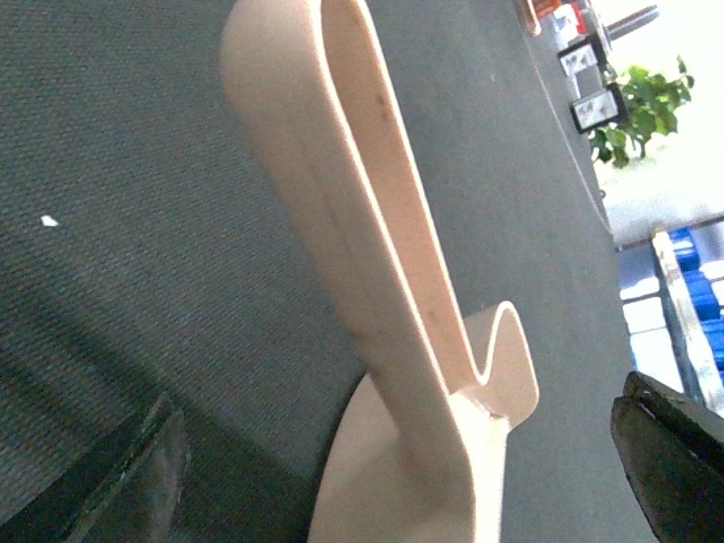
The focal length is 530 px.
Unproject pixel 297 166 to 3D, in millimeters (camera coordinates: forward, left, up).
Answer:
(79, 10, 16)

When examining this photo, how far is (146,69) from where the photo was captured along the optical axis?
17.4 centimetres

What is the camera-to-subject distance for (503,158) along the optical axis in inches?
23.70

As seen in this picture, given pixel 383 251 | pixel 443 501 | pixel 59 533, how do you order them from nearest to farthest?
pixel 59 533 < pixel 383 251 < pixel 443 501

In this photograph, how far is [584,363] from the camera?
61.3 centimetres

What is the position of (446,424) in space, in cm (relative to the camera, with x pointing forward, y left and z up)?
(11.9, -1.9, -3.4)

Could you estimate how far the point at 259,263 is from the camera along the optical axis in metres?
0.19

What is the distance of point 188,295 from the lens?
0.16 metres

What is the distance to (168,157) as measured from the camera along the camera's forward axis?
17.1cm

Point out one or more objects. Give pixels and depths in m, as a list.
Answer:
- handle (367, 213): 0.082 m

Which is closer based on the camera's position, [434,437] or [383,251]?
[383,251]

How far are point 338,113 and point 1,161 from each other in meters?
0.10

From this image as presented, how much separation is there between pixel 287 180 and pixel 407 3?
0.47m

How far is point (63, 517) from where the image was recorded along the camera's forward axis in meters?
0.07

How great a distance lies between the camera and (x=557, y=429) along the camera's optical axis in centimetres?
44.8

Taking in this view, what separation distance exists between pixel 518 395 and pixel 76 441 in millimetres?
243

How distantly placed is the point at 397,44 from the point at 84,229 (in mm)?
339

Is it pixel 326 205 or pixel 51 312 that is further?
pixel 51 312
